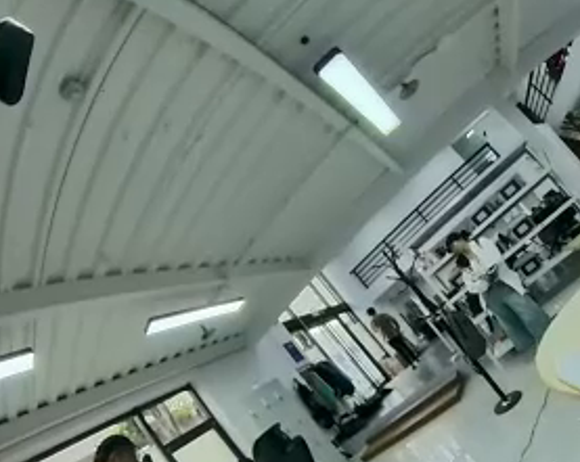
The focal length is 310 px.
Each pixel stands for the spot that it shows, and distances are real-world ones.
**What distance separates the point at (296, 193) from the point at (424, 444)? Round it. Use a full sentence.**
Between the point at (296, 193) and the point at (424, 444), the distance is 3.1 m.

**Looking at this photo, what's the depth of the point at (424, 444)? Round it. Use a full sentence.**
The distance between the lens and the point at (424, 444) is 2.7 m.

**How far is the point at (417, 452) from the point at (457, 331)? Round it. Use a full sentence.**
The point at (457, 331) lies at a distance from the point at (417, 452) of about 1.6 m.

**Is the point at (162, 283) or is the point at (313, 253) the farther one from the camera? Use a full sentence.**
Of the pair the point at (162, 283) and the point at (313, 253), the one farther out is the point at (313, 253).

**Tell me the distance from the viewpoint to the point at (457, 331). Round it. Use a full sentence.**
Measured from the camera, the point at (457, 331) is 2.2 m away.

